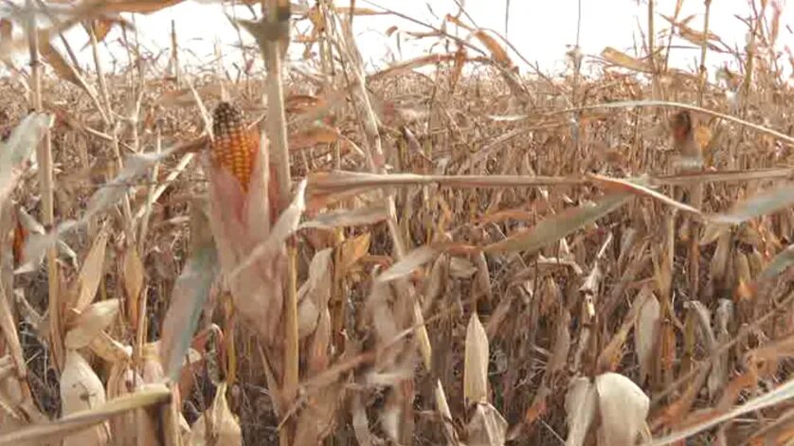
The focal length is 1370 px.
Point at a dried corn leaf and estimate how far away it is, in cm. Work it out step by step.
Location: (189, 298)
Endpoints: (168, 376), (202, 211)
Span in the image = sqrt((202 - 168)**2 + (376 - 211)**2) = 168 px
Real span ~ 17.6 cm
Distance from the camera = focal length * real span / span in the image = 1370 * 17.6 / 168 = 143.5 cm
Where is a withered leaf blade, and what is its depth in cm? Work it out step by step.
Location: (558, 225)
Endpoints: (486, 252), (630, 195)
Span in the image = sqrt((630 - 486)**2 + (252 - 195)**2) = 155 px
Real span ~ 15.7 cm
Distance from the camera = focal length * real span / span in the image = 1370 * 15.7 / 155 = 138.8 cm
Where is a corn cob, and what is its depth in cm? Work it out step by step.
Location: (233, 143)
Endpoints: (222, 102), (246, 191)
Span in the image = sqrt((246 - 222)**2 + (191 - 102)**2) = 92 px
Real span ~ 9.5 cm
Distance from the camera = focal length * real span / span in the image = 1370 * 9.5 / 92 = 141.5 cm
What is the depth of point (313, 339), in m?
1.753
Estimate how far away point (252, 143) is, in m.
1.421
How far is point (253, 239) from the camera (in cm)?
139.0
